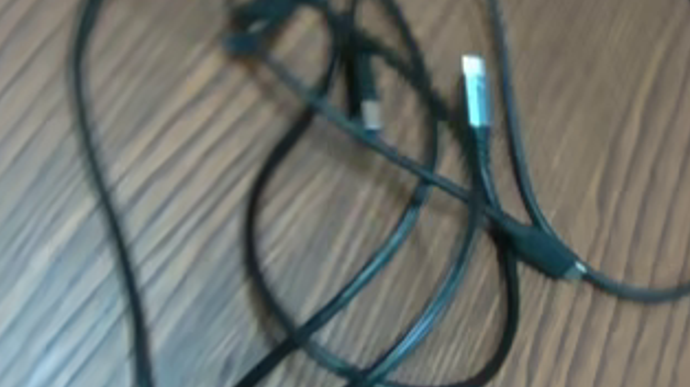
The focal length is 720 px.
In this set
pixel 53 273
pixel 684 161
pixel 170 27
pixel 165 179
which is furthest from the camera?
pixel 684 161

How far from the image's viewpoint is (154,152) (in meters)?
0.257

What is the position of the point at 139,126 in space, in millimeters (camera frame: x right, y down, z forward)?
(-75, -24, 260)

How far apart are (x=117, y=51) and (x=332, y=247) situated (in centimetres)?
10.9

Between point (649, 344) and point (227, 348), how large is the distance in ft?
0.532

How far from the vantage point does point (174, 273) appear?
24.3 centimetres

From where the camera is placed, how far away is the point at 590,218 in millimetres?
290

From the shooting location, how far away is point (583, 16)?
12.89 inches

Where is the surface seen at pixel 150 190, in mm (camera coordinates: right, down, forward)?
(-69, -1, 252)

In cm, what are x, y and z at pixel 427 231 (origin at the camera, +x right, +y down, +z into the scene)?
(3.1, 1.5, 27.1)

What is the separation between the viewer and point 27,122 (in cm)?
25.1

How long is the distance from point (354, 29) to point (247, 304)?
12.2cm

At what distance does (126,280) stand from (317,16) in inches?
5.18

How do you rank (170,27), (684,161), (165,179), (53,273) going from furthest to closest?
(684,161), (170,27), (165,179), (53,273)

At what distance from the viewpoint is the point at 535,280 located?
0.899ft

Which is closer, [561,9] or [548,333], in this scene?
[548,333]

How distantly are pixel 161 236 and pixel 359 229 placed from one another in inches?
2.81

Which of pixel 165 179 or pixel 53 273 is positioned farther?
pixel 165 179

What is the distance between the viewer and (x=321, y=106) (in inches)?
10.85

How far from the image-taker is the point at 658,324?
280 millimetres

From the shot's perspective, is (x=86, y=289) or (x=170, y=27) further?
(x=170, y=27)

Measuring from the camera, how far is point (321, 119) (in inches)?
10.94

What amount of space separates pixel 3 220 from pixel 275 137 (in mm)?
100
